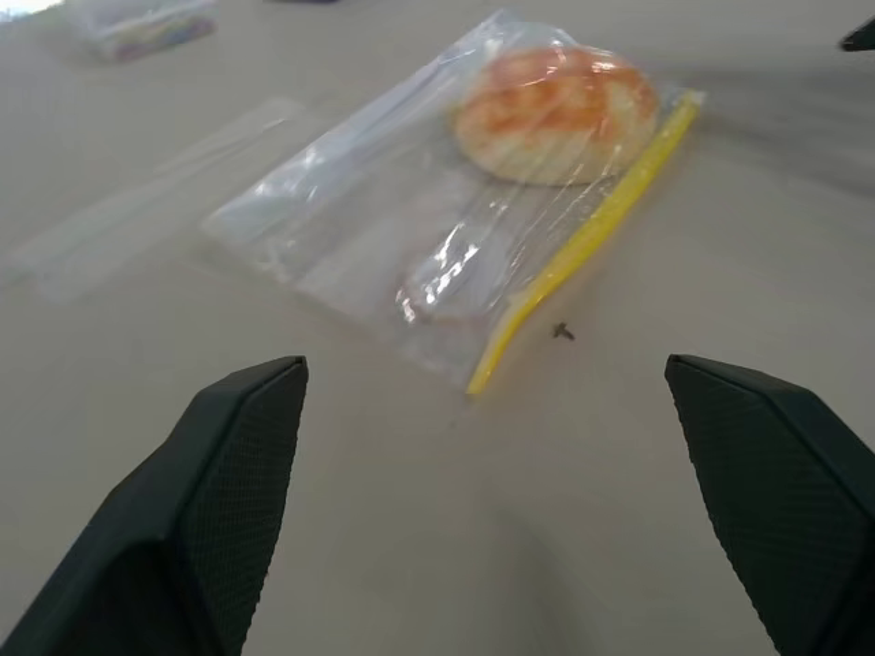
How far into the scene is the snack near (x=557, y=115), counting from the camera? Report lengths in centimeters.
24.8 centimeters.
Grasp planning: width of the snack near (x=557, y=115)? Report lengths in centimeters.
9.6 centimeters.
